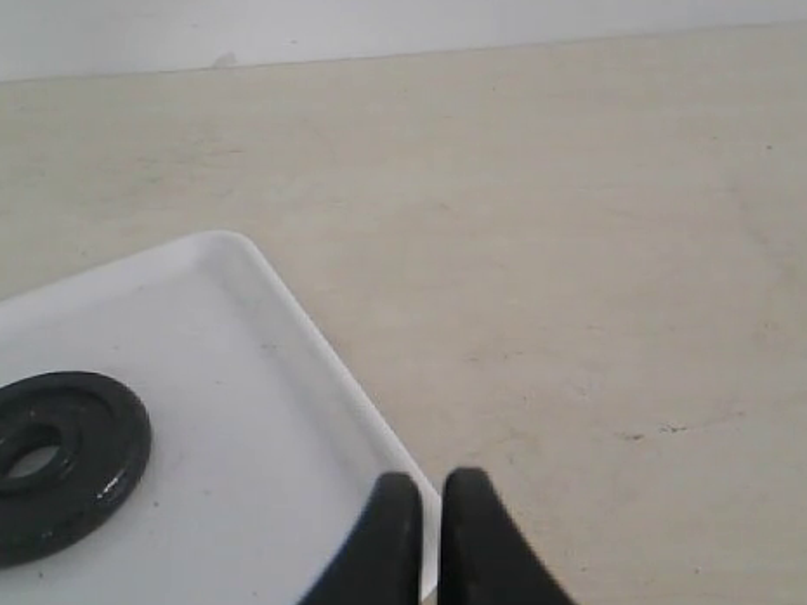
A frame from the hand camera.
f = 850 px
Question: Quick one: lateral offset from the jaws to the black plate seen at <28, 468>?
Options: left by 0.163 m | right by 0.163 m
Answer: left by 0.163 m

Question: how far is the white tray seen at <229, 442> off the gripper centerline, left or right?
Options: right by 0.082 m | left by 0.082 m
Answer: left by 0.082 m

Question: Approach-axis distance from fingertips to the black plate seen at <28, 468>, please.
Options: 0.998 m | 0.455 m | 0.207 m | 2.190 m
Answer: 0.207 m

Question: how far ahead of the gripper tips is the white tray seen at <229, 442> along its axis
Options: 0.037 m | 0.066 m | 0.119 m | 0.213 m
Answer: 0.213 m

